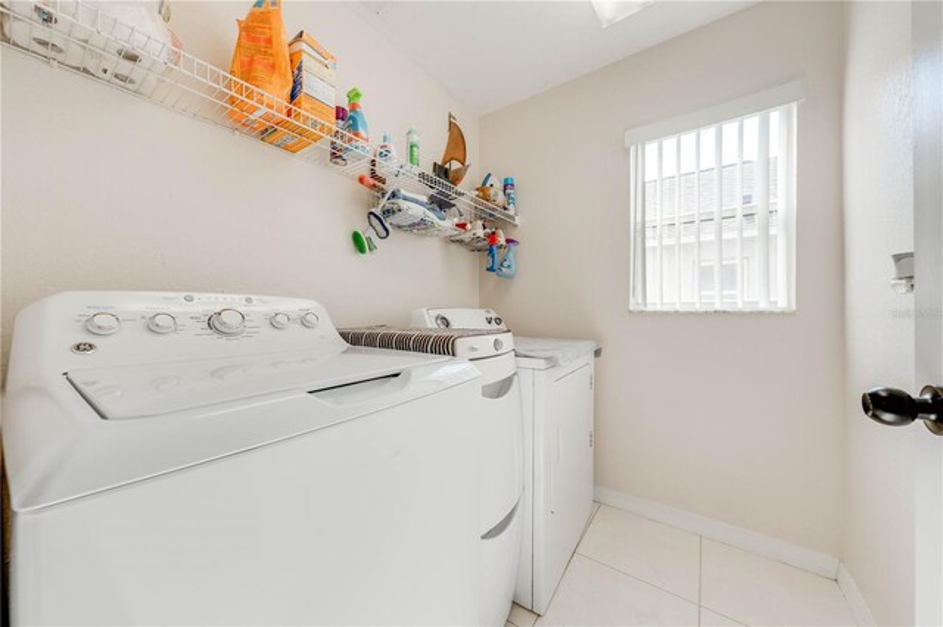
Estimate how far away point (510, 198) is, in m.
2.064
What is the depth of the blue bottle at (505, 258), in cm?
206.8
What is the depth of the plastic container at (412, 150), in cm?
154.0
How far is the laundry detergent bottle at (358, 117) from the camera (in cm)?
124.4
